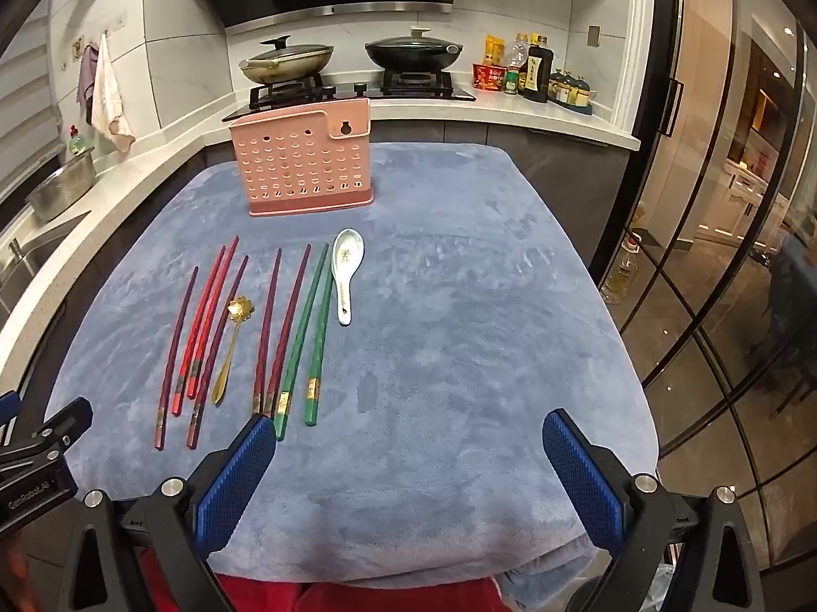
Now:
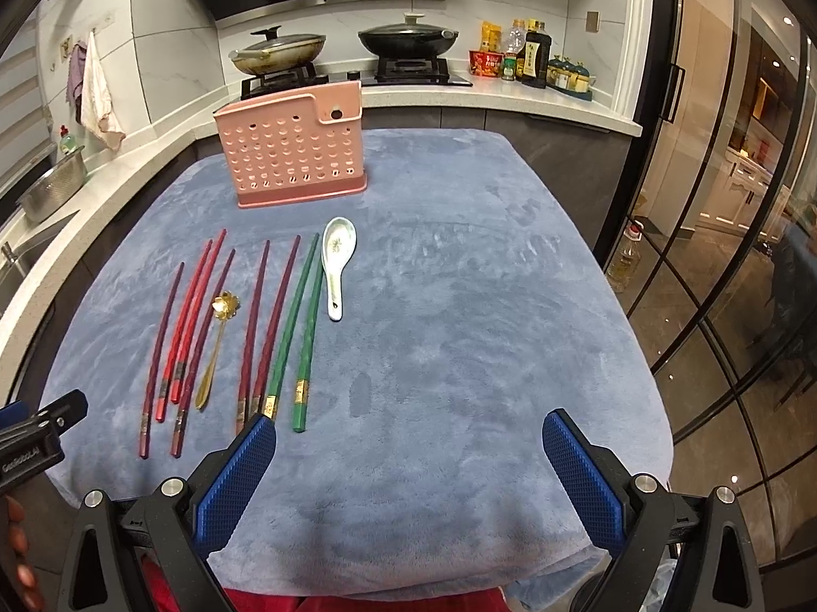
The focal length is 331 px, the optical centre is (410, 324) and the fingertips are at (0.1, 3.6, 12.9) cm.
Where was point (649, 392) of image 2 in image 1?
[635, 395]
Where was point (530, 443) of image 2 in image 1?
[523, 439]
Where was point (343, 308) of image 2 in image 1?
[352, 313]
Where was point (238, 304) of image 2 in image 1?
[252, 307]
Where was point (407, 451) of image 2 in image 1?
[409, 443]
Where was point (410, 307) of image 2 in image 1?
[413, 313]
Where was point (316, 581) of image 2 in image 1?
[323, 565]
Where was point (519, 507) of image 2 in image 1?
[510, 496]
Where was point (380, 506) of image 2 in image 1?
[384, 493]
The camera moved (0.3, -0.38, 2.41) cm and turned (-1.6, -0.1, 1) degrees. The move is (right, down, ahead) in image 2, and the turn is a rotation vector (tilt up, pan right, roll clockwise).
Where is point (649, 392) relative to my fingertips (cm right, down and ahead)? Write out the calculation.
Same point in image 1: (635, 395)
Lens distortion: too large to triangulate
Depth ≈ 22.6 cm
Right of the camera ≈ 20.6 cm
Down from the camera ≈ 5.9 cm
Offset = (right, down, depth) − fingertips = (20.6, 5.9, 22.6) − (0.1, 3.6, 12.9) = (20.5, 2.3, 9.7) cm
Is that point where the fingertips would close? no
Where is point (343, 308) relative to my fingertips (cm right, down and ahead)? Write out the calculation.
Same point in image 1: (352, 313)
Lens distortion: small
Corrected for the turn = (352, 313) rotated by (1.6, 0.1, -1) degrees = (352, 305)
Shift in x = 352 − 343 = 9 px, too small to triangulate
Depth ≈ 28.5 cm
Right of the camera = (x − centre x) × depth ÷ focal length = (343 − 410) × 28.5 ÷ 331 = -5.8 cm
Down from the camera = (y − centre y) × depth ÷ focal length = (308 − 324) × 28.5 ÷ 331 = -1.4 cm
Offset = (right, down, depth) − fingertips = (-5.8, -1.4, 28.5) − (0.1, 3.6, 12.9) = (-5.9, -5.0, 15.6) cm
Is that point where the fingertips would close? no
